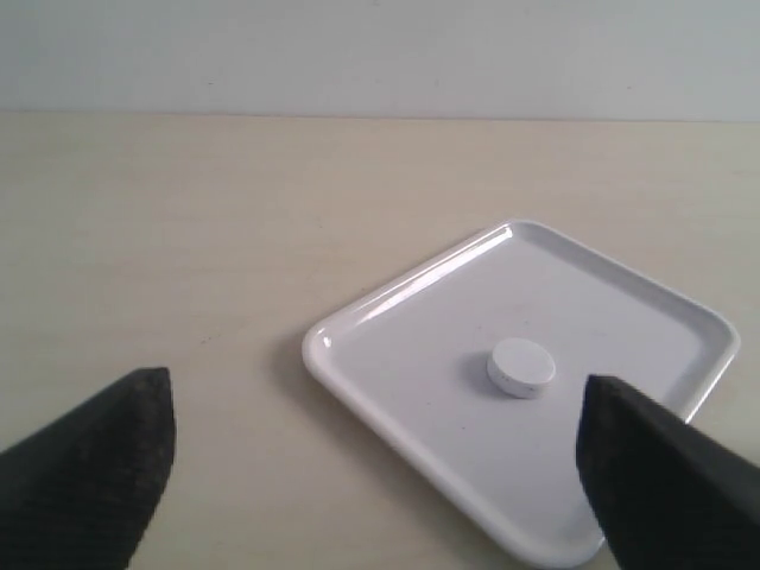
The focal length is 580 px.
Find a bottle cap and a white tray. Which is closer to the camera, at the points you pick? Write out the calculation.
Bottle cap: pixel (521, 367), depth ≈ 35.7 cm
White tray: pixel (594, 303), depth ≈ 43.9 cm
Depths: 35.7 < 43.9
Closer: bottle cap
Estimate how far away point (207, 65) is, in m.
0.626
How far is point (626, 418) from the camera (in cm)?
10.1
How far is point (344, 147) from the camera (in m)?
0.623
